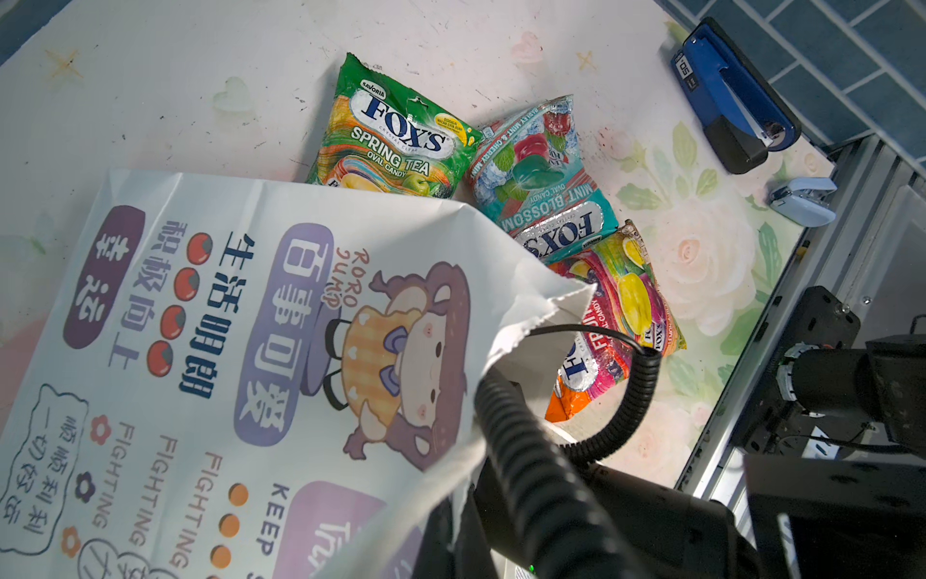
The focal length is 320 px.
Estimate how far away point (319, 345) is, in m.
0.14
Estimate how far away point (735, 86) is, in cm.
35.1
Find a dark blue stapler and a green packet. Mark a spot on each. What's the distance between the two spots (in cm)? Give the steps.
Dark blue stapler: pixel (750, 123), depth ≈ 34.9 cm
Green packet: pixel (397, 145), depth ≈ 27.9 cm
Gap across the image ≈ 37.2 cm
Depth gap = 34.9 − 27.9 = 7.0 cm
Distance = √(gap across the image² + depth gap²) = √(37.2² + 7.0²) = 37.9 cm
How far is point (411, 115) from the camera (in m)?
0.28
